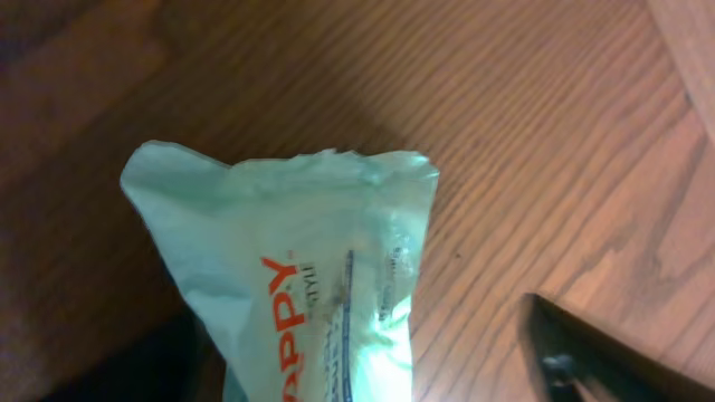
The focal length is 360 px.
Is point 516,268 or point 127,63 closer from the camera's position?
point 127,63

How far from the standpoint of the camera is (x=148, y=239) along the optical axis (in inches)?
3.80

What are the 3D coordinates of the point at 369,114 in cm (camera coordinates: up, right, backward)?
(2.8, 0.5, -11.9)

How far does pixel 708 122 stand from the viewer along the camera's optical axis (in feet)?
0.64

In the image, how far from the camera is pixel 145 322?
9.7 centimetres

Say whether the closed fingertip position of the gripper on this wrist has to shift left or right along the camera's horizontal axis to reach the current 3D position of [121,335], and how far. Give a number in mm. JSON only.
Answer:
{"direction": "left", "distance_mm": 61}

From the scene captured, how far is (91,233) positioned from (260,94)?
5.8cm

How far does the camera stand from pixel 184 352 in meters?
0.08

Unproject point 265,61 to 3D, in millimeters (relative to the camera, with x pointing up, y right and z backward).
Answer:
(40, -26, -106)

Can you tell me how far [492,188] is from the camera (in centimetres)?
14.0

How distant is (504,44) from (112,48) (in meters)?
0.13

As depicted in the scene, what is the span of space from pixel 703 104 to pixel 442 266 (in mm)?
181

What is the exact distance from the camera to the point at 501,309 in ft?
0.47

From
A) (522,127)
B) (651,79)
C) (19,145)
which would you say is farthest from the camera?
(651,79)

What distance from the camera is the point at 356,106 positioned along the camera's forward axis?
117 millimetres

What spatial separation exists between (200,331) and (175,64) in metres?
0.07

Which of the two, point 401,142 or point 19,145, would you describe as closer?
point 19,145

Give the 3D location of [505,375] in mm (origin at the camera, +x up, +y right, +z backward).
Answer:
(-72, 62, -148)

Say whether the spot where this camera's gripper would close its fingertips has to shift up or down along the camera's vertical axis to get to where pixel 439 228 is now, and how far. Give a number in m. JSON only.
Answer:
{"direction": "up", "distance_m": 0.024}

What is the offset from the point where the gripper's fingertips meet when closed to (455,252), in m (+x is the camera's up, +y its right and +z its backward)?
(0.015, 0.038, -0.040)

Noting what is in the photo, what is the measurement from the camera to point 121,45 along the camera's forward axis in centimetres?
9.2

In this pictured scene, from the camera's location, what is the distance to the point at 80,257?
9.1 centimetres

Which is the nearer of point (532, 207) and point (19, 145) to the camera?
point (19, 145)

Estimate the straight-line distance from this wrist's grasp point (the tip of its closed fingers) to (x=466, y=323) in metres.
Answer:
0.06

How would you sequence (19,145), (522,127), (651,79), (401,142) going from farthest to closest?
(651,79) → (522,127) → (401,142) → (19,145)

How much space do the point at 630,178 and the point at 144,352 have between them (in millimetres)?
205

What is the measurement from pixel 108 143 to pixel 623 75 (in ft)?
0.68
